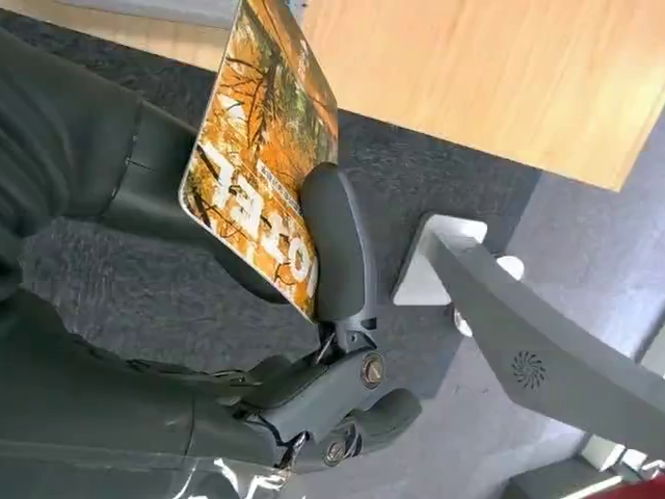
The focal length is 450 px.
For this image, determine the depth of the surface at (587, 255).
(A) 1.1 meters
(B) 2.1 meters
(B) 2.1 meters
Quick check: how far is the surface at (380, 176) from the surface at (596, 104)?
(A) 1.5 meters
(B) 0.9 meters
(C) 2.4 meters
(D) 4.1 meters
(B) 0.9 meters
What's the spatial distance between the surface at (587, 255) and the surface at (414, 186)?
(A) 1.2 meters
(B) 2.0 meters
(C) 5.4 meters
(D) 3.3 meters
(A) 1.2 meters
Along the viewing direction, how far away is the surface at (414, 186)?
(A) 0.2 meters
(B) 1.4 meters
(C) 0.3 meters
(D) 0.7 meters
(B) 1.4 meters
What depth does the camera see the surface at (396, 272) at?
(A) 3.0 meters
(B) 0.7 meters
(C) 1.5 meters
(C) 1.5 meters
